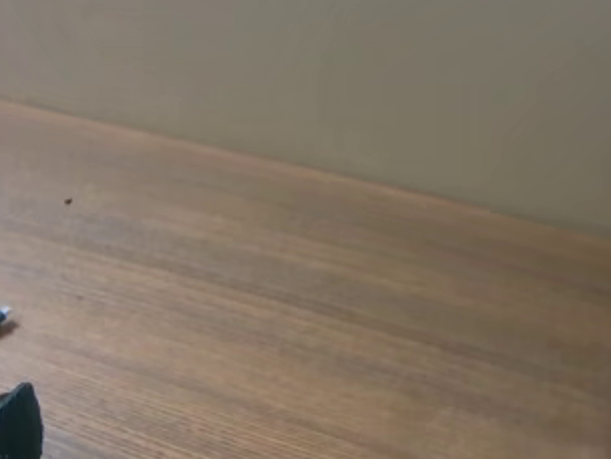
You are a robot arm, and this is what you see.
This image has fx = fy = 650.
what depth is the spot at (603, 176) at Approx. 0.575 m
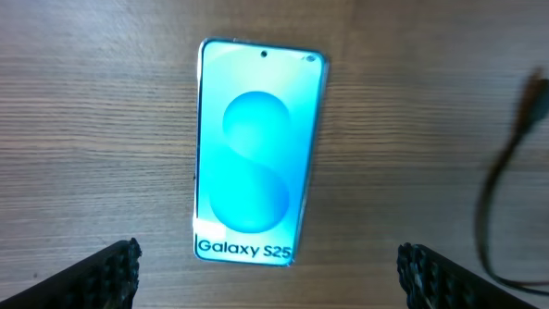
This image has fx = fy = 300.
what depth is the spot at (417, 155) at Approx. 0.195 m
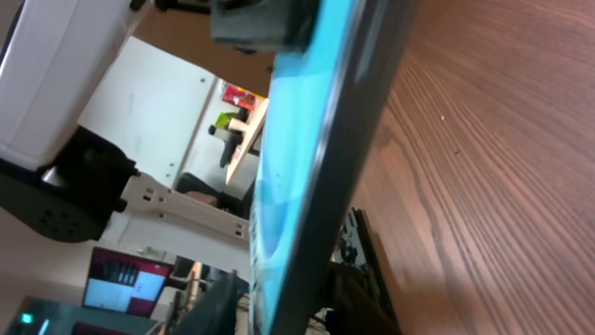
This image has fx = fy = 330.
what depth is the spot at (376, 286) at Approx. 0.444 m
